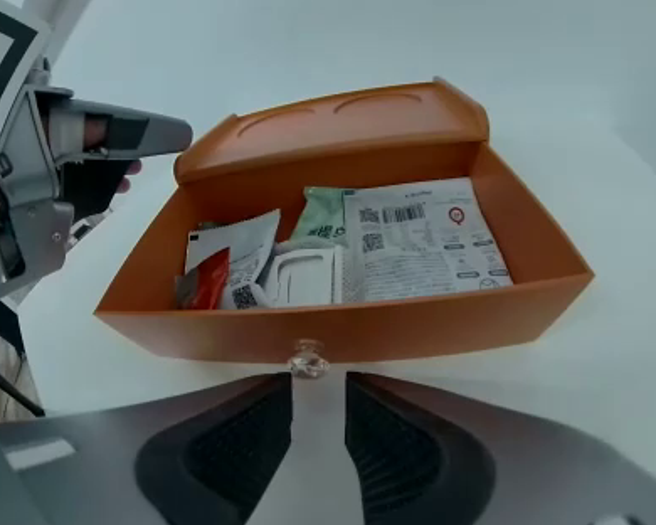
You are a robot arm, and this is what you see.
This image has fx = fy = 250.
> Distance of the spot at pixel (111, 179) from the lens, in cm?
About 15 centimeters
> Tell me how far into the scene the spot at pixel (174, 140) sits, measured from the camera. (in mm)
About 161 millimeters
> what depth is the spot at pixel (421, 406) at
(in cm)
About 7 centimeters
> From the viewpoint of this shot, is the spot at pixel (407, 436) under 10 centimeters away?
Yes
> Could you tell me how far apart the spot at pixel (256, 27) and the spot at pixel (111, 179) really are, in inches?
About 18 inches
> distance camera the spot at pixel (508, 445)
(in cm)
About 5 centimeters
